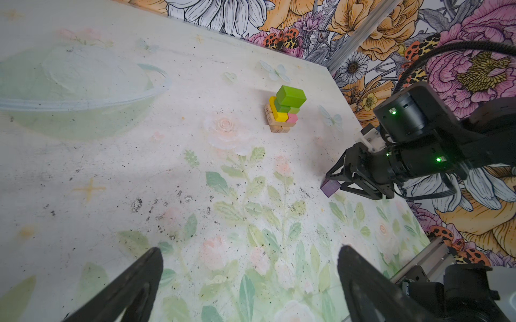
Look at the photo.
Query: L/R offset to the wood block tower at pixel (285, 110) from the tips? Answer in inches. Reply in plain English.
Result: The sideways correction needed to align the end effector with the wood block tower at pixel (285, 110) is 3.3 in right.
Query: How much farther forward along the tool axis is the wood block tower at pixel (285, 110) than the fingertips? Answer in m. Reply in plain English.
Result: Counting only the direction the gripper points, the wood block tower at pixel (285, 110) is ahead of the jaw tips by 0.365 m.
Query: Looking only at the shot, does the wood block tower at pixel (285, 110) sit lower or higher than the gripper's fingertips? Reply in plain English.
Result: In the shot, the wood block tower at pixel (285, 110) appears higher than the gripper's fingertips.
